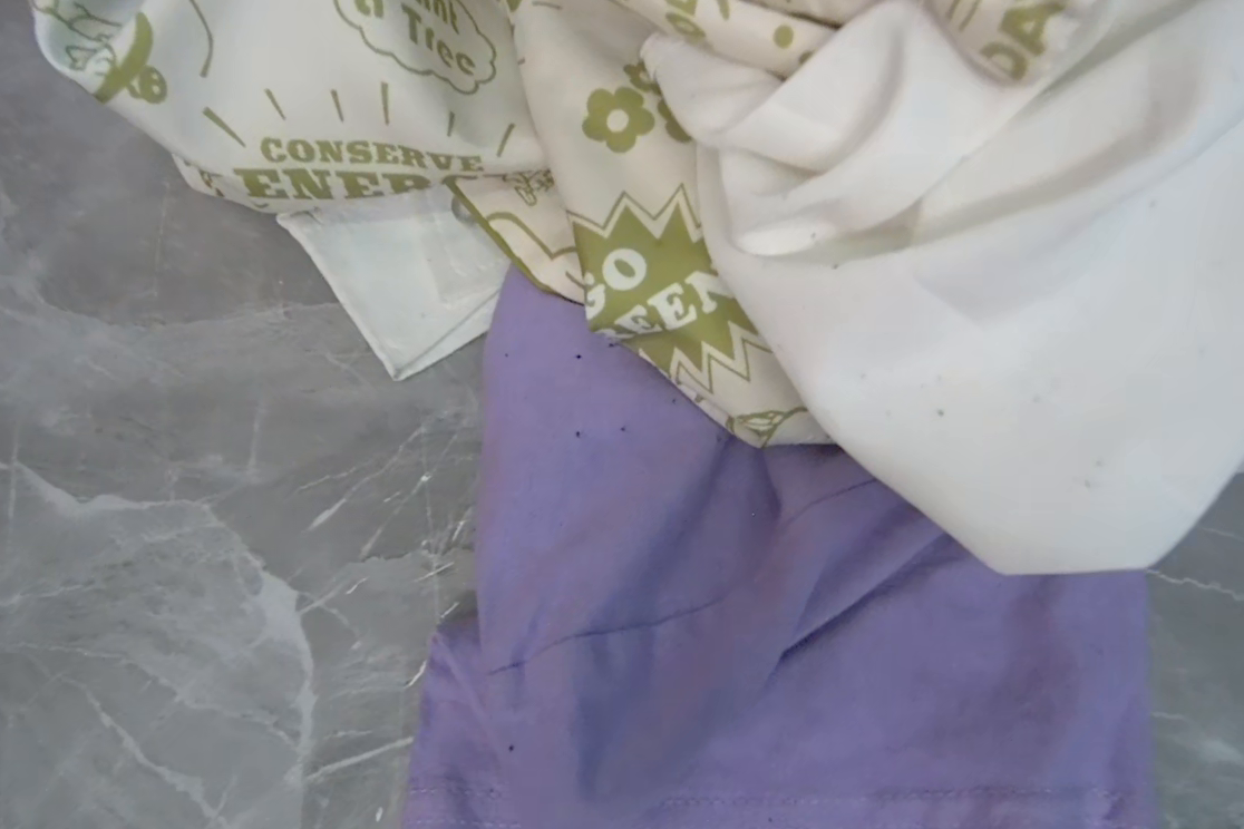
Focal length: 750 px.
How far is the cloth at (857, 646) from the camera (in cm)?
19.2
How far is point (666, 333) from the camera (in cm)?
18.4
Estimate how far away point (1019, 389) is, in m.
0.147
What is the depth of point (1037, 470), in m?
0.147
